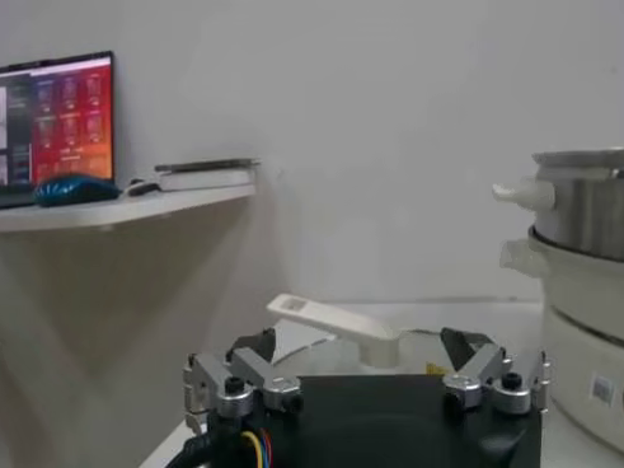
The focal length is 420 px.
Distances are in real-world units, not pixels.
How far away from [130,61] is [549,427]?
85.8 centimetres

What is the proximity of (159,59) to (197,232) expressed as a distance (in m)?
0.32

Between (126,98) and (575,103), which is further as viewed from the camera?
(126,98)

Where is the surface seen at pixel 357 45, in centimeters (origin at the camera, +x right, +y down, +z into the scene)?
(7.3, -29.9, 66.0)

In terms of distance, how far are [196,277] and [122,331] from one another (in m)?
0.24

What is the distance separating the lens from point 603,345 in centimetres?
28.7

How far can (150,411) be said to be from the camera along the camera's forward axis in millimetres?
938

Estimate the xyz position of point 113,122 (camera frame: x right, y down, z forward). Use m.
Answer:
(-0.374, -0.210, 0.811)

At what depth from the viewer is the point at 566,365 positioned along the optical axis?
0.32 metres

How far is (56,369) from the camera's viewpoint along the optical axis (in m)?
1.01

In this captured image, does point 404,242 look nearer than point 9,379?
Yes

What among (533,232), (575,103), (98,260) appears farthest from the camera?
(98,260)

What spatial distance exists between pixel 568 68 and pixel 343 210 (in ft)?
1.29

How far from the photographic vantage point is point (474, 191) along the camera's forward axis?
25.10 inches

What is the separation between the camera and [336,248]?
0.73m

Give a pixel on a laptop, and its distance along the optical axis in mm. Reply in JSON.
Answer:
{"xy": [37, 129], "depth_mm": 851}

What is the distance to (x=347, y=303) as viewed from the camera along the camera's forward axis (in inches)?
28.94

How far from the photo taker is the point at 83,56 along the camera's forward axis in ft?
2.70
